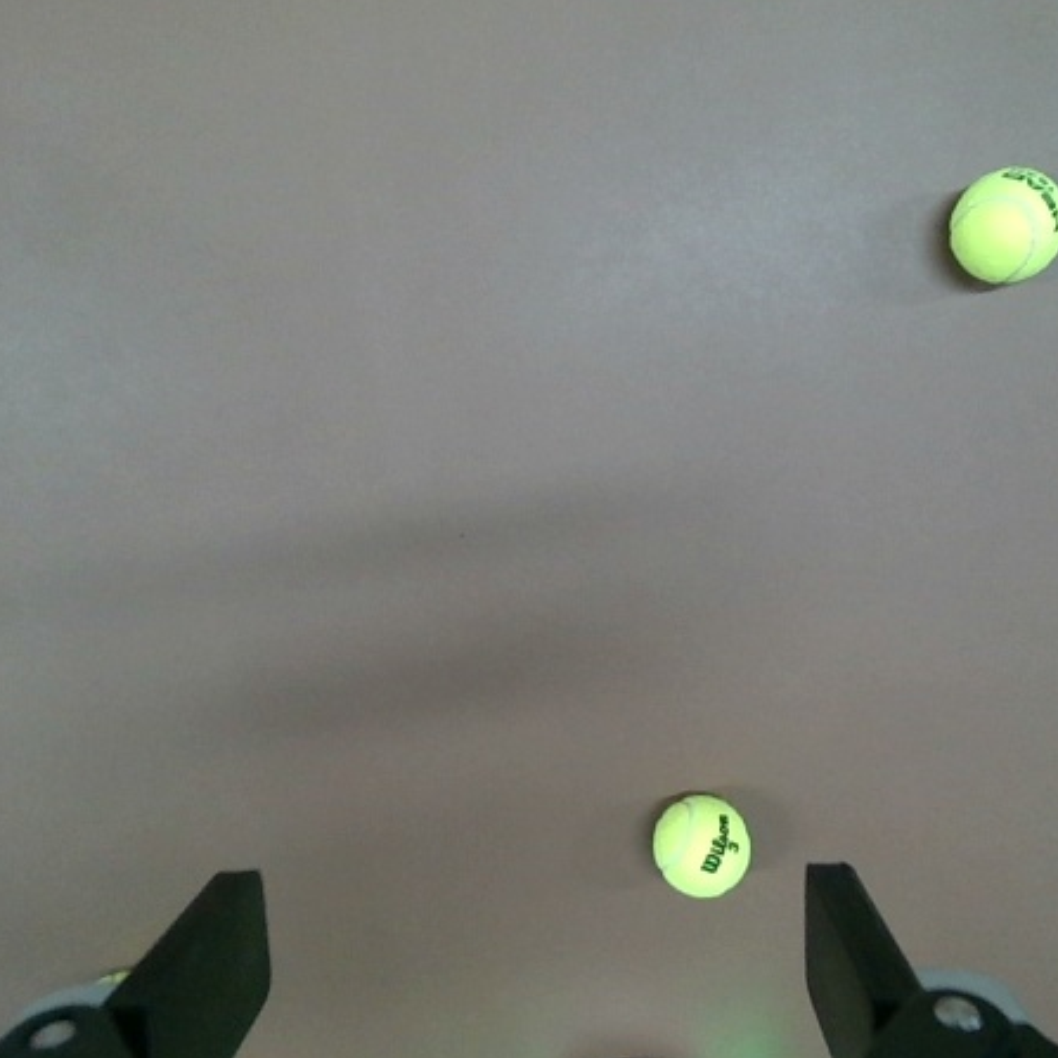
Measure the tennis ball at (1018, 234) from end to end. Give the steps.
Physical span ≈ 6.5 cm
Edges: (970, 186), (1047, 263)
Span in pixels = √((1047 − 970)² + (263 − 186)²) = 109 px
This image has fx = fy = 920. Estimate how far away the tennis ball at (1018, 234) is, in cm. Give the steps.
Depth = focal length × physical span / span in pixels = 920 × 6.5 / 109 = 54.9 cm
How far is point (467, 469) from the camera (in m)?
0.630
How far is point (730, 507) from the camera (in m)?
0.631
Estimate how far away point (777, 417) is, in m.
0.617
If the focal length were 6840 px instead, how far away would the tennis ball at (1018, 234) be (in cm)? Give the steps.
Depth = focal length × physical span / span in pixels = 6840 × 6.5 / 109 = 407.9 cm
